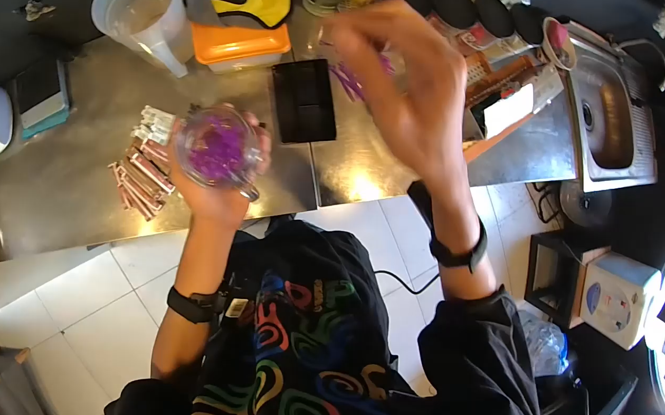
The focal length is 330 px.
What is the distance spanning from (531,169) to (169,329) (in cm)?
87.8

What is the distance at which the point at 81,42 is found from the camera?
18.53 inches

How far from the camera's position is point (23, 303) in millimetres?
1109

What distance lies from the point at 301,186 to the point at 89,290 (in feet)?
4.33

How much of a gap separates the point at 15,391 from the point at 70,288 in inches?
29.46

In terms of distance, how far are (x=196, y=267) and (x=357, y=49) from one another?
0.26m

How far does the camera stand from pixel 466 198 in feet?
0.81

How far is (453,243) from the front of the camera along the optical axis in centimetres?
28.4

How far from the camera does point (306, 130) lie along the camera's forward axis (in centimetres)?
60.3

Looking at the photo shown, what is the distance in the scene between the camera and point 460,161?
0.723 feet

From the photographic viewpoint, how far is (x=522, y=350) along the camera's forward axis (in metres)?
0.30

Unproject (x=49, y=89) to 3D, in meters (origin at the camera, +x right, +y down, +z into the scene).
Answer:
(-0.552, -0.276, 0.447)

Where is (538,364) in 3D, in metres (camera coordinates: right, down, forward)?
(1.188, 0.761, 1.353)

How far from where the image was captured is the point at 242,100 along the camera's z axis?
58.0cm

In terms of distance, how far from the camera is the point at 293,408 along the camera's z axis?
224mm

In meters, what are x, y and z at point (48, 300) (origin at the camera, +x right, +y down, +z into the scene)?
(-1.445, 0.462, 1.146)
